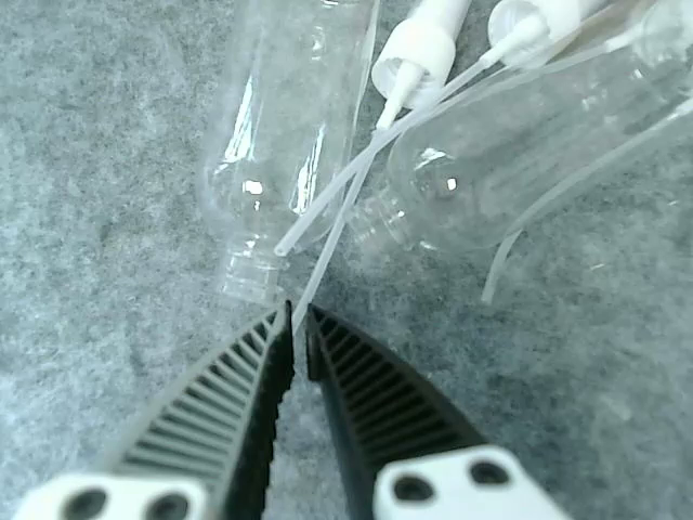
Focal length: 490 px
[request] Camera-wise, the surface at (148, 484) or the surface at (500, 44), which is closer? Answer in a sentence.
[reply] The surface at (148, 484) is the nearer one.
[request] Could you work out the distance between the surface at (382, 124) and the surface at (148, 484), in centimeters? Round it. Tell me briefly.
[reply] About 13 centimetres.
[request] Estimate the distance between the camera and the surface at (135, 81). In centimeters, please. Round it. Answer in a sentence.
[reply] The camera is 18 centimetres from the surface at (135, 81).
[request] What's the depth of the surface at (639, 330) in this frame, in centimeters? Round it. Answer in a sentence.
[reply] That's 15 centimetres.
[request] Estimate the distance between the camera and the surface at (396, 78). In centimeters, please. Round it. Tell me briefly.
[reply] About 16 centimetres.
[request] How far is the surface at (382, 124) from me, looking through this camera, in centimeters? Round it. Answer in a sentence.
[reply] The depth is 16 centimetres.
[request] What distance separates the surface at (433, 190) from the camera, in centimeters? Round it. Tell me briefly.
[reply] Approximately 16 centimetres.
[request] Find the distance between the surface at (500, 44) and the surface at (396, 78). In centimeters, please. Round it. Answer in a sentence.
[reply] It's about 4 centimetres.
